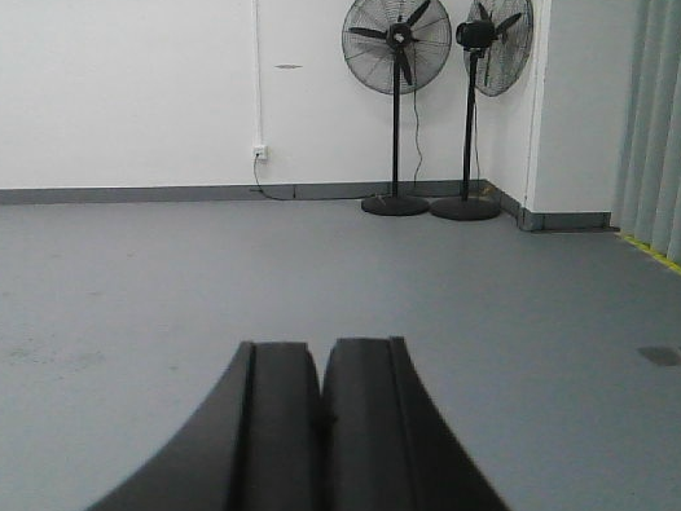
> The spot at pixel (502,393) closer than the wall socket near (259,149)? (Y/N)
Y.
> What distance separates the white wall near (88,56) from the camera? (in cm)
It's roughly 356.5 cm from the lens.
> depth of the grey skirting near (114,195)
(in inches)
About 151.0 in from the camera.
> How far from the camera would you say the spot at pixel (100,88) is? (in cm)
It's 362.5 cm away.
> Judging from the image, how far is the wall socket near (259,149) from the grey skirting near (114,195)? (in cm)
approx 93.6 cm
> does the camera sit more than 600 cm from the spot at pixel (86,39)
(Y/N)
N.
